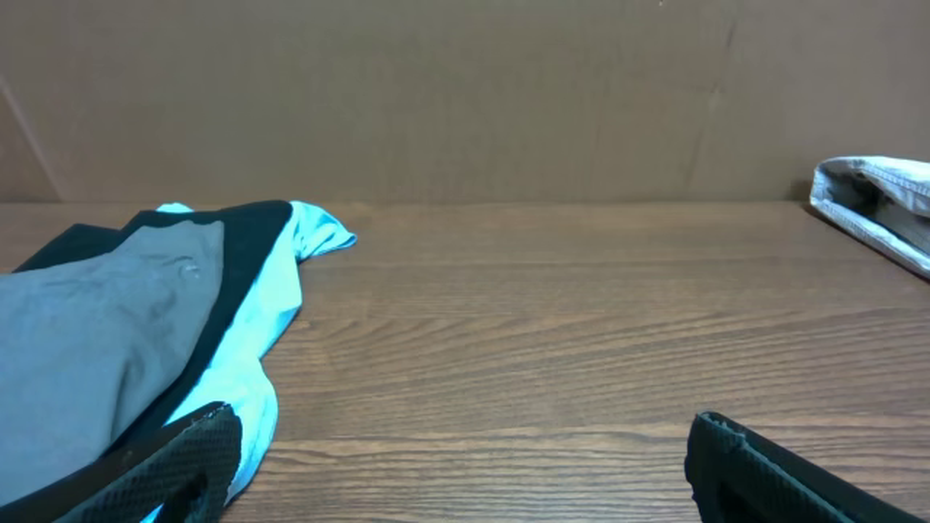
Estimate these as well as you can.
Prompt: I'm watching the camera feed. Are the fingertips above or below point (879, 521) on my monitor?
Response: In the photo, the fingertips are above point (879, 521).

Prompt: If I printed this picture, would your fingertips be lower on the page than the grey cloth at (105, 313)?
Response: Yes.

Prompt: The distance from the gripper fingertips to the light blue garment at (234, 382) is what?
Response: Roughly 0.275 m.

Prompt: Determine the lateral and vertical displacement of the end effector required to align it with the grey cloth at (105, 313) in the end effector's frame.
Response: To line the gripper up with the grey cloth at (105, 313) in its own frame, it should move 0.240 m to the left and 0.095 m down.

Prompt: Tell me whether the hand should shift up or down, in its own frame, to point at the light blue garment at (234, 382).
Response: In the gripper's frame, the vertical direction toward the light blue garment at (234, 382) is down.

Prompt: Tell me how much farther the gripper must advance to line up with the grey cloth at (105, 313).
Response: 0.193 m ahead.

